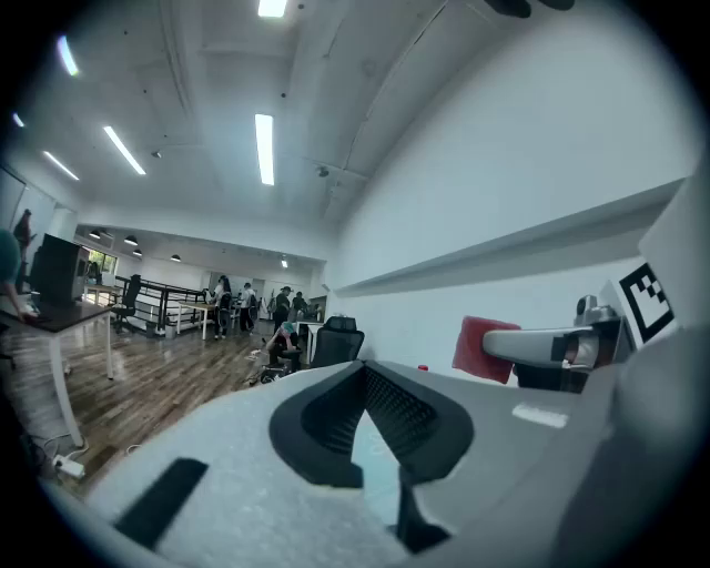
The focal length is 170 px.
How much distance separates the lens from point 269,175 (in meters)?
1.989

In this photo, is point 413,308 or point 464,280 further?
point 413,308

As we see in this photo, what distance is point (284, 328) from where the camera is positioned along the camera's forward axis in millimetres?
2372

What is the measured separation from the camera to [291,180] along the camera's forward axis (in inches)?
101.22

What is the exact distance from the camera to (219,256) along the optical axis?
4.545m

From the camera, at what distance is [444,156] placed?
37.79 inches

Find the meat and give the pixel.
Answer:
[469, 351]

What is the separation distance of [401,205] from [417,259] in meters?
0.619

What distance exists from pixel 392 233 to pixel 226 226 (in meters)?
3.423

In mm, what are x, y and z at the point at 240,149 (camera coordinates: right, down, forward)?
(-1878, -2142, 1919)

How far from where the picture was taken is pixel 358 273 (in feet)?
7.055

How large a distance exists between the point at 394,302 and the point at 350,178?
2.037 m

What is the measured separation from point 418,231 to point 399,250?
24.4 centimetres

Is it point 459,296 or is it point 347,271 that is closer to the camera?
point 459,296

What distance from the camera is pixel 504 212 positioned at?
59.2 cm

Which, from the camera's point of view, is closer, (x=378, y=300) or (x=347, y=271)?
(x=378, y=300)

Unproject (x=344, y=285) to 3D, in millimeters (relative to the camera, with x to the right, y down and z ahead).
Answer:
(-211, 43, 2639)

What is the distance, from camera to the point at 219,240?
9.217 feet
